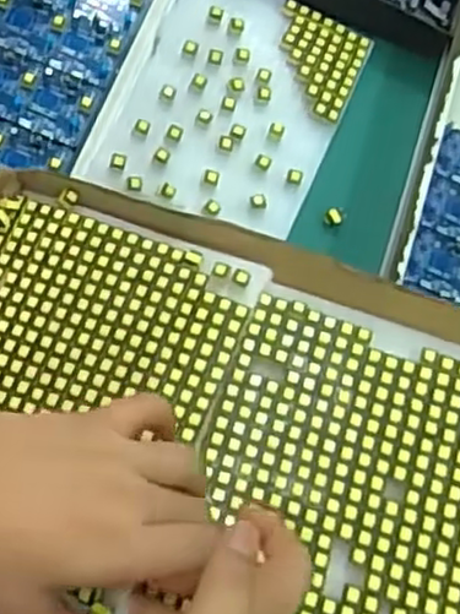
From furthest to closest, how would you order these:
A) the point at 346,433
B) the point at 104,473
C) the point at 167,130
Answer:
the point at 167,130 → the point at 346,433 → the point at 104,473

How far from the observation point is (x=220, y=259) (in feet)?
1.569

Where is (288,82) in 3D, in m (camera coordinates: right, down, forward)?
(0.039, -0.151, 0.550)

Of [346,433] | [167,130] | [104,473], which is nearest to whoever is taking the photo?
[104,473]

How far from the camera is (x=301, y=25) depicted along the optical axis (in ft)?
1.835

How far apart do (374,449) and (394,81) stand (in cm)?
26.1

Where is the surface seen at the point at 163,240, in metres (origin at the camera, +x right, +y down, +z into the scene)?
(-0.039, -0.039, 0.482)

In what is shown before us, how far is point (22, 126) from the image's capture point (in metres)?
0.537

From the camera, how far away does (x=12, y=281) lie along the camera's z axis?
0.482 meters

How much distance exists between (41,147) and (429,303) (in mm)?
263

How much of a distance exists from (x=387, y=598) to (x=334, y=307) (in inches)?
5.91

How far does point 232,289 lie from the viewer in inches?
18.47

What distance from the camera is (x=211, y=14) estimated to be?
55.1 cm

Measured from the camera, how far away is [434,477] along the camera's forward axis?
1.492 ft

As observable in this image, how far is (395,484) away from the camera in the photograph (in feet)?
1.487

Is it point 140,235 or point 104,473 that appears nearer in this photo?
point 104,473

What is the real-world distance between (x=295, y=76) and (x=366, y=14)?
2.83 inches

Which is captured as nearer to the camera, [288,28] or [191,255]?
[191,255]

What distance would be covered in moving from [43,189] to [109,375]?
12.5 cm

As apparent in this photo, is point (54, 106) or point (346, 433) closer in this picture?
point (346, 433)

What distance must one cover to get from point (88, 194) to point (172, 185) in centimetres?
5.7

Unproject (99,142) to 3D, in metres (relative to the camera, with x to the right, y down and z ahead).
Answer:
(-0.085, -0.107, 0.530)

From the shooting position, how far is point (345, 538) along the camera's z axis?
44.4cm
